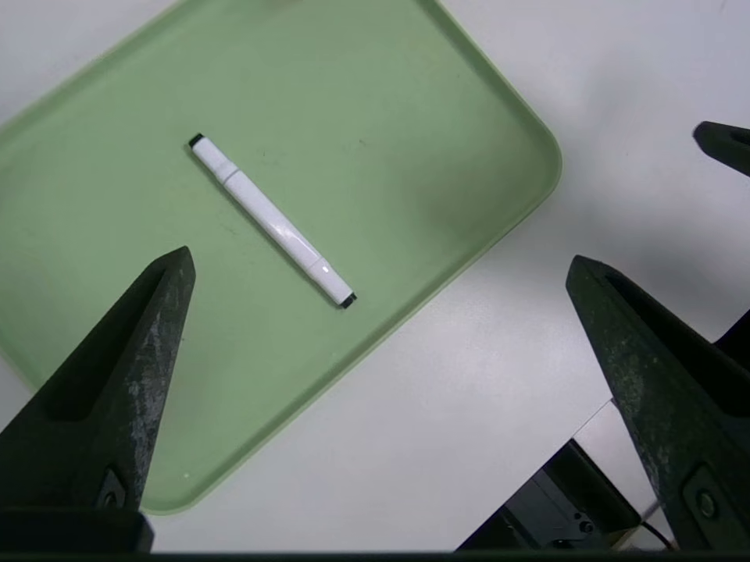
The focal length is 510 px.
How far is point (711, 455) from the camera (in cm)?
7.3
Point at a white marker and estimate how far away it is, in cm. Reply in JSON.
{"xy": [234, 180], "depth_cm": 33.1}
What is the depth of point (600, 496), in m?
0.464
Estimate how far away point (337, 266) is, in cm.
34.8
